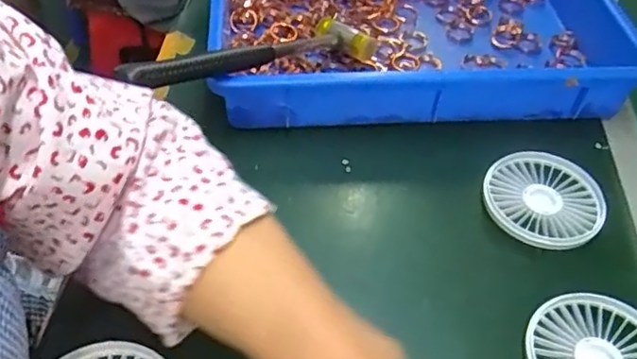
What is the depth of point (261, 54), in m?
0.476
